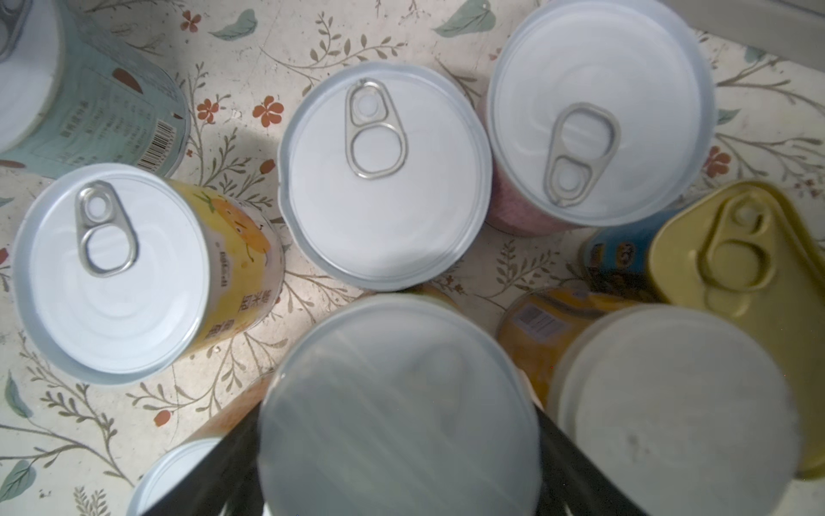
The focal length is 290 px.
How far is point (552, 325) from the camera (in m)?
0.116
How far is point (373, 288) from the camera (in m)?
0.102
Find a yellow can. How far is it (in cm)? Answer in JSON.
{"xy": [728, 256], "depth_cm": 10.7}
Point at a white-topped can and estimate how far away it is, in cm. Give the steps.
Location: (385, 162)
Edge pixels: (279, 177), (490, 177)
Apparent size = 490 − 279 = 211 px
Real size ≈ 7.4 cm
Depth = focal length × real size / apparent size = 290 × 7.4 / 211 = 10.2 cm
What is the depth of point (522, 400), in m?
0.072
